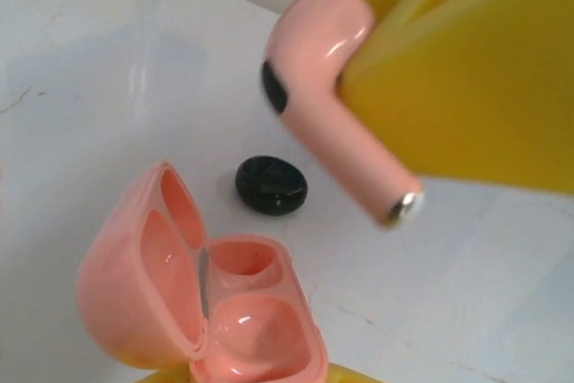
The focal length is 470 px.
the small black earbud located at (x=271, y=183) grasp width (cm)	5
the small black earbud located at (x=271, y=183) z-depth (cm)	30
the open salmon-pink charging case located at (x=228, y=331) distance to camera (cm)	8
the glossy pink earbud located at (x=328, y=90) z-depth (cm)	5
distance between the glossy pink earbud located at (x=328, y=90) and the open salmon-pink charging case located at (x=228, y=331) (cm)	4
